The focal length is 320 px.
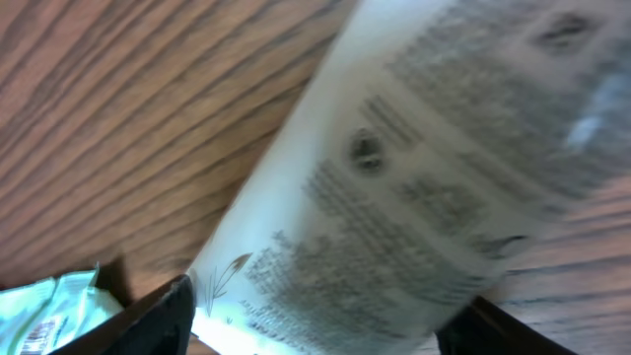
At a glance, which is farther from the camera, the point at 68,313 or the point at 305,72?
the point at 68,313

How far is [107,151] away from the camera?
11.9 cm

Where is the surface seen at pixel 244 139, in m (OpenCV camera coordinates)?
(-0.022, -0.012, 0.103)

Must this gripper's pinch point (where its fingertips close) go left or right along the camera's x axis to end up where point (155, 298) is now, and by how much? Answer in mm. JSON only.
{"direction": "left", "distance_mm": 38}

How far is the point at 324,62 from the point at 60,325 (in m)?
0.133

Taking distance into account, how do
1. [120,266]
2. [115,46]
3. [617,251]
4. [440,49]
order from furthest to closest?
[120,266] > [115,46] > [617,251] > [440,49]

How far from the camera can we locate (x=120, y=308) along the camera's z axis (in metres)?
0.129

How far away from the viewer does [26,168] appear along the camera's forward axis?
0.133 metres

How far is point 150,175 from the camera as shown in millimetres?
116

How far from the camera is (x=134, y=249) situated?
0.129 m

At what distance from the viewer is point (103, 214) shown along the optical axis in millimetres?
128

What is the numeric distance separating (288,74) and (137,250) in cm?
9.4

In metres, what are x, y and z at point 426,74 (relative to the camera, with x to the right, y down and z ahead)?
(0.022, -0.020, 0.062)

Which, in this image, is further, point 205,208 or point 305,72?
point 205,208

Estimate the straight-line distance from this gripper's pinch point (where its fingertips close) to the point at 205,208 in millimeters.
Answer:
48

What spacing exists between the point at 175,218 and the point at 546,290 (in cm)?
12.2

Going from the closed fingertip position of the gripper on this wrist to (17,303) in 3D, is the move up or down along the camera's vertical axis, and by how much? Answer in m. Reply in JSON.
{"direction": "down", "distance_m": 0.020}

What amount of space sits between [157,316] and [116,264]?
7.6 centimetres

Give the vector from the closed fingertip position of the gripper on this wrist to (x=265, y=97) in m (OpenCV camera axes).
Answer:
(-0.014, -0.059, 0.002)

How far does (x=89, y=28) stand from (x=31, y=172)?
6.9cm

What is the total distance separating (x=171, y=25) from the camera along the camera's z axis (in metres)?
0.099

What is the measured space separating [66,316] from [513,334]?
0.475ft

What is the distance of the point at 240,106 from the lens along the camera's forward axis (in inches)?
3.94

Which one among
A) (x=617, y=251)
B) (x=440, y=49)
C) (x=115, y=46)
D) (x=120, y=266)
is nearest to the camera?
(x=440, y=49)

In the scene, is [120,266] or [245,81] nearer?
[245,81]

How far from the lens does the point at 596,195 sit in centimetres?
8.1

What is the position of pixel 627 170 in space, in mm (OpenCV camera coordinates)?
(77, -1, 78)
